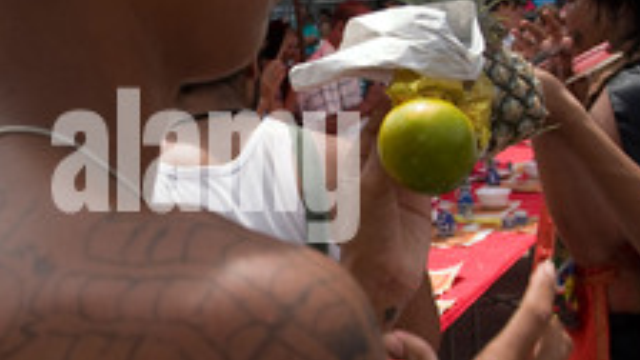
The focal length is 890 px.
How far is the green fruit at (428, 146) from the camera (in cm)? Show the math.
Endpoints: (377, 146), (477, 146)
Real span: about 19.4 cm
Span in the image = 477 - 377 = 100 px
Depth = focal length * real span / span in the image = 890 * 19.4 / 100 = 172.7 cm
